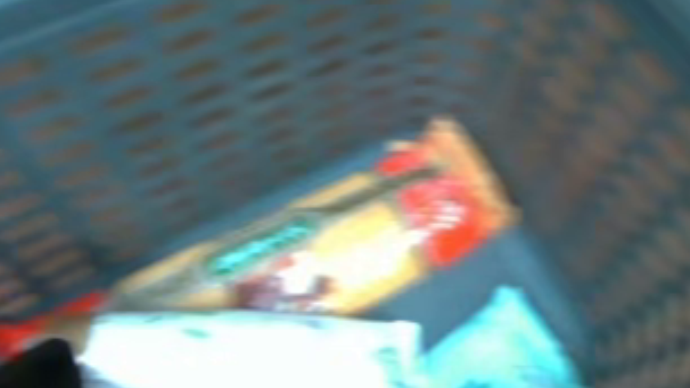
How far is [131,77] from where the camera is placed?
355 mm

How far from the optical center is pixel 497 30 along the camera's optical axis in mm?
418

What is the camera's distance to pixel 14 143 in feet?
1.167

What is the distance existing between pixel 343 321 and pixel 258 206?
9.8cm

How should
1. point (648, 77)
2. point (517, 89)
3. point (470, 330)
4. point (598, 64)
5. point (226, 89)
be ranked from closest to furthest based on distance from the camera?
point (648, 77) → point (598, 64) → point (226, 89) → point (517, 89) → point (470, 330)

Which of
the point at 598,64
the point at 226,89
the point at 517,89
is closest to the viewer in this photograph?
the point at 598,64

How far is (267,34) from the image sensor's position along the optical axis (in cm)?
37.5

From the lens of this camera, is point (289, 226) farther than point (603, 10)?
Yes

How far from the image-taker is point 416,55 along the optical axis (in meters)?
0.447

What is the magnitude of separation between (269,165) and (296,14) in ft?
0.426

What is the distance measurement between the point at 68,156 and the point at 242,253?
0.135 m

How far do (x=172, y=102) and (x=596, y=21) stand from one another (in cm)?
21.7

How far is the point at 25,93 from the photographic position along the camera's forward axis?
332 millimetres

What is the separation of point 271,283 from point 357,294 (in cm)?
5.4

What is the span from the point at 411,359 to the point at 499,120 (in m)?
0.163

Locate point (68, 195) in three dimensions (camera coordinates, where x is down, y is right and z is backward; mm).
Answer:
(-1, -141, -406)

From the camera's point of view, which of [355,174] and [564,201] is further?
[355,174]

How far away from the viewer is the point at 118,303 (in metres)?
0.468

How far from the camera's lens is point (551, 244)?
482 mm

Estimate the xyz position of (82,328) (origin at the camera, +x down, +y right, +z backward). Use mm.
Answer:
(76, -148, -457)

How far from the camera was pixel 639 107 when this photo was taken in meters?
0.347

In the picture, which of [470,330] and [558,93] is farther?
[470,330]

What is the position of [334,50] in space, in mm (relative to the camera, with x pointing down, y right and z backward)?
(-80, -5, -410)
